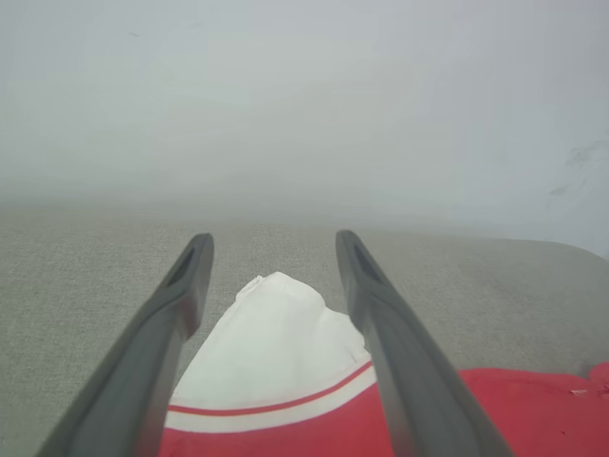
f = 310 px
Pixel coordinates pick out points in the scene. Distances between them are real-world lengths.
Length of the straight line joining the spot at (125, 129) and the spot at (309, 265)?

~334 mm

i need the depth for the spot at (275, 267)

~340 mm

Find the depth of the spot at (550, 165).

~640 mm

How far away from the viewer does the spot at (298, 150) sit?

~506 mm

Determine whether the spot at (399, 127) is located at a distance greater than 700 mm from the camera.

No

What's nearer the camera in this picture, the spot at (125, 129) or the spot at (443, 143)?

The spot at (125, 129)

